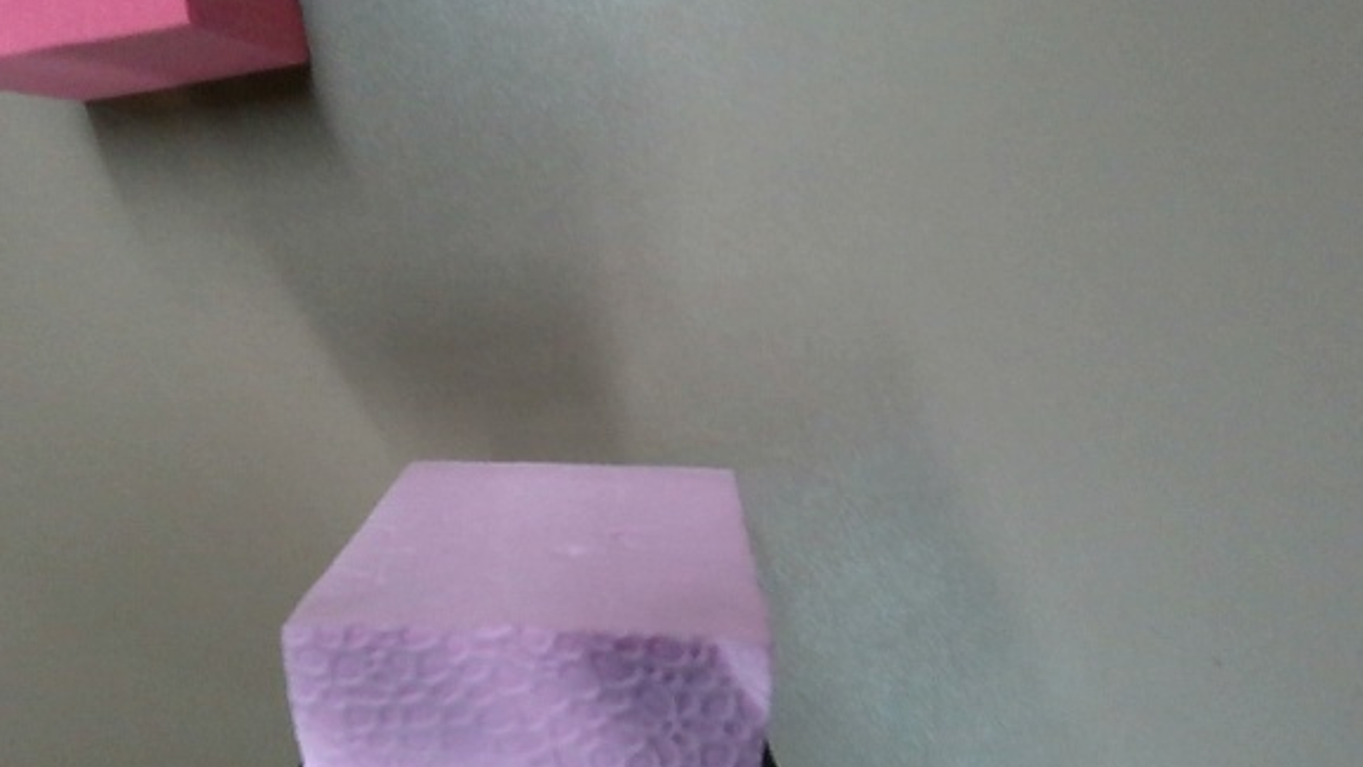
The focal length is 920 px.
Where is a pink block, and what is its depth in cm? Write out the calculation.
Position in the image: (528, 656)
Opposite edges: (294, 717), (767, 717)
Span in the image = 767 - 294 = 473 px
Real span ≈ 5.8 cm
Depth = focal length * real span / span in the image = 920 * 5.8 / 473 = 11.3 cm
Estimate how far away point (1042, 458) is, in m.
0.244
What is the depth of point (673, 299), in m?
0.235
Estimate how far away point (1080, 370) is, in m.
0.237
